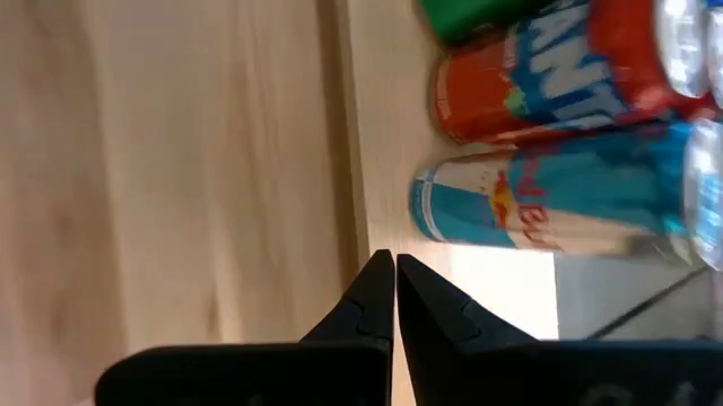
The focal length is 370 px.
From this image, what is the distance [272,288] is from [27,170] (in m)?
0.128

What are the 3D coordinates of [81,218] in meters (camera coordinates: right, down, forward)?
(-0.133, 0.007, 0.167)

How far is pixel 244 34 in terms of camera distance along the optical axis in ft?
0.696

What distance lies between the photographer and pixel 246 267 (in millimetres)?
212

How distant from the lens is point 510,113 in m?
0.191

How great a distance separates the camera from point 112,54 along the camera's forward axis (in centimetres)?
17.5

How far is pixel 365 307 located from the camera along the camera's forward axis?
70 millimetres

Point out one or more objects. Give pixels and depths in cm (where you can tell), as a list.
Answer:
- orange can (542, 68): 16.9 cm
- pale blue can (531, 203): 17.2 cm
- green can (475, 14)
- shelf (373, 124): 21.0 cm

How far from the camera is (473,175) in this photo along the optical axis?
199 millimetres

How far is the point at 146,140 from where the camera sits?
183 millimetres

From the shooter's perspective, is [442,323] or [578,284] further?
[578,284]

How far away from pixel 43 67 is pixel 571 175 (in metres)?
0.238

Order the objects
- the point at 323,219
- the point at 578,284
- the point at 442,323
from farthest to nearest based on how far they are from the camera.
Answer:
1. the point at 578,284
2. the point at 323,219
3. the point at 442,323

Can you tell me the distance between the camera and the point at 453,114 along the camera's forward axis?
0.719ft

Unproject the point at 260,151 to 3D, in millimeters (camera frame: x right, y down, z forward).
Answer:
(-64, -31, 217)

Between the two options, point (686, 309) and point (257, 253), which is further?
point (686, 309)

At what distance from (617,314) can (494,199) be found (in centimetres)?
291.5

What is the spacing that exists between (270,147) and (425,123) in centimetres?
9.7
